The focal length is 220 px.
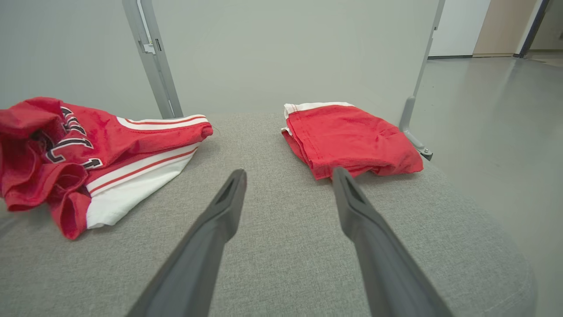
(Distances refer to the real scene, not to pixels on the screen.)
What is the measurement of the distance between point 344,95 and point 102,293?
904 mm

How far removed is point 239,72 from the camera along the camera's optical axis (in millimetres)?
763

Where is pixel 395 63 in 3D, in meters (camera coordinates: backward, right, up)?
(-0.855, 0.453, 0.375)

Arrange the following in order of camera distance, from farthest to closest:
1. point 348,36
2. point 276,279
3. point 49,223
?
point 348,36 → point 49,223 → point 276,279

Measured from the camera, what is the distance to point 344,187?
91 mm

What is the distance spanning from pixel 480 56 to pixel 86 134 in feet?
14.184

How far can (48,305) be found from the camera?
0.169 metres

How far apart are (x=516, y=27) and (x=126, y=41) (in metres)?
4.486

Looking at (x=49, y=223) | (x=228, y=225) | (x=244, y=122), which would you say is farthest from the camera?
(x=244, y=122)

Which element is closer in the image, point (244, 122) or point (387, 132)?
point (387, 132)

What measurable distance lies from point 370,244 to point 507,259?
259mm

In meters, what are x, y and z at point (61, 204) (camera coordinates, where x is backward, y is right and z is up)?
(-0.221, -0.236, -0.049)

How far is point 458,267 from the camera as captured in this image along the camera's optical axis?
0.663 feet

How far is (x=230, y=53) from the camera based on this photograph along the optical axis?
0.722m

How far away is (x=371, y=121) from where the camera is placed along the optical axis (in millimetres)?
351

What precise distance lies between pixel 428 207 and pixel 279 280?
19.5 cm

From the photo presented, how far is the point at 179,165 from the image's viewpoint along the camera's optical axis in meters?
0.301

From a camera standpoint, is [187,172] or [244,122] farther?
[244,122]

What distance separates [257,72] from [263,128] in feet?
1.462

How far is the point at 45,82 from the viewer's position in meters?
0.646

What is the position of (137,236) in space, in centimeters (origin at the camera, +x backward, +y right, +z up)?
(-21.9, -14.8, -8.1)

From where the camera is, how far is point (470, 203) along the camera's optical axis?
0.874 feet
